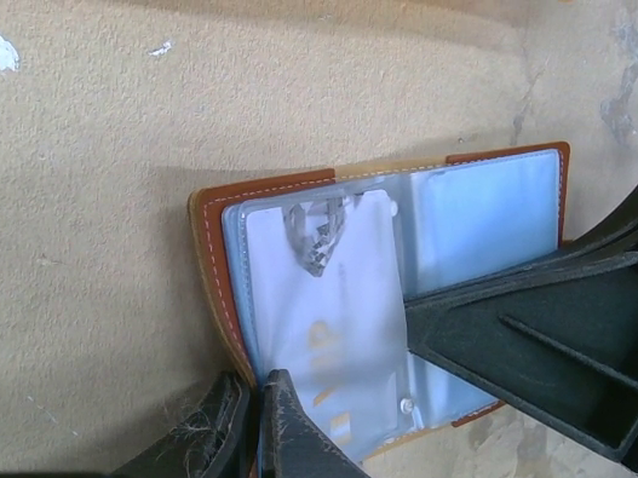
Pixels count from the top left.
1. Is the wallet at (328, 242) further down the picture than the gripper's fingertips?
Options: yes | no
no
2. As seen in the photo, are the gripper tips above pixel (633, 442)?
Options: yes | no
yes
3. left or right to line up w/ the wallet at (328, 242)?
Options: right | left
right
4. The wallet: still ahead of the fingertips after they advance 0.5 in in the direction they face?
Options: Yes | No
Yes
